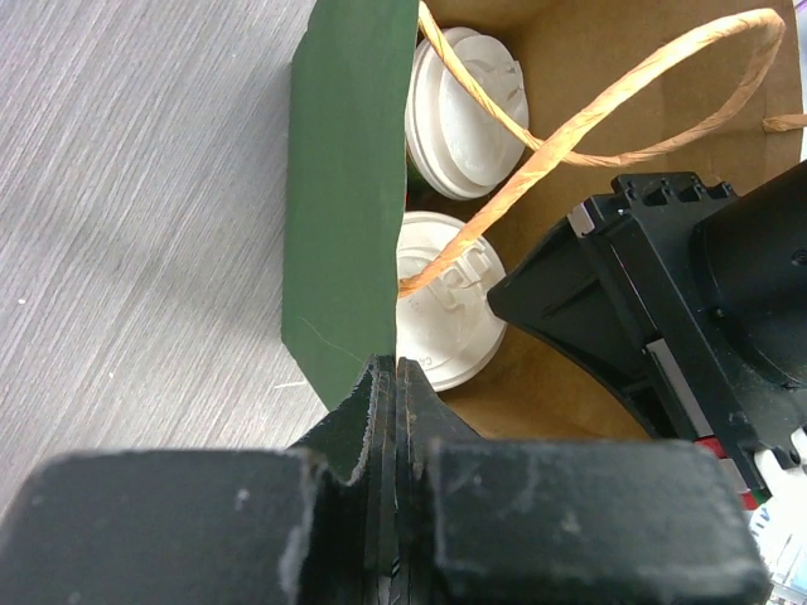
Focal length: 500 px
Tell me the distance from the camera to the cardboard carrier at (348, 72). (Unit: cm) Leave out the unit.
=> 19.2
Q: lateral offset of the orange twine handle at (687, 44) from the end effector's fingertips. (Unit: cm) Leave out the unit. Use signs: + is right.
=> +8.7
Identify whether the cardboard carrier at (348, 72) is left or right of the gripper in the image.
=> left
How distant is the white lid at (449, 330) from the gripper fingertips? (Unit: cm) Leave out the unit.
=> 9.9
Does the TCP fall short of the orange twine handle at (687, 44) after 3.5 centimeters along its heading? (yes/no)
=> Yes
